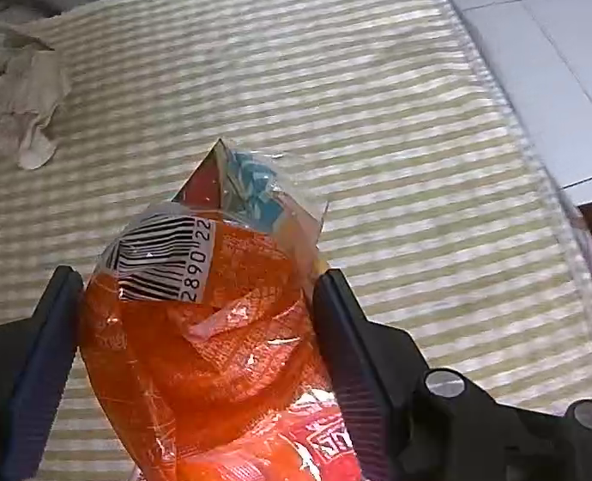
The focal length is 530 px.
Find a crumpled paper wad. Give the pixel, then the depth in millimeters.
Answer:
[20,106], 259 millimeters

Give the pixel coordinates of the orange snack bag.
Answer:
(221, 389)

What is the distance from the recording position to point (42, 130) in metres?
0.271

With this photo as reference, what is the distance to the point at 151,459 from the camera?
0.105 m

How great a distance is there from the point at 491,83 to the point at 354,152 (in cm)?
9.3

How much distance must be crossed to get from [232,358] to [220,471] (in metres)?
0.030

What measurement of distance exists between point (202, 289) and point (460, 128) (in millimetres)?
208

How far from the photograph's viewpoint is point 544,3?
4.317 feet

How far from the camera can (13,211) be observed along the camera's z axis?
0.903 ft

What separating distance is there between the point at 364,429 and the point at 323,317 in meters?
0.029

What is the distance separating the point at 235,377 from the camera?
10.7 centimetres

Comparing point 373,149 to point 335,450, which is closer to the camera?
point 335,450

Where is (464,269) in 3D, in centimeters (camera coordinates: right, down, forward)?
(7.9, 1.5, 23.8)

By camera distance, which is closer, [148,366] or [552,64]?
[148,366]

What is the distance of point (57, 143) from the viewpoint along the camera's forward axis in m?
0.295

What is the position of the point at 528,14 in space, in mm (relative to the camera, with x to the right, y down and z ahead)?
(689, -599, 1304)

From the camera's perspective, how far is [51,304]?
9.7cm

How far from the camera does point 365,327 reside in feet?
0.325

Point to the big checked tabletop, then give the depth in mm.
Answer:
(367, 106), 283 mm

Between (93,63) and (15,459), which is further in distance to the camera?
(93,63)
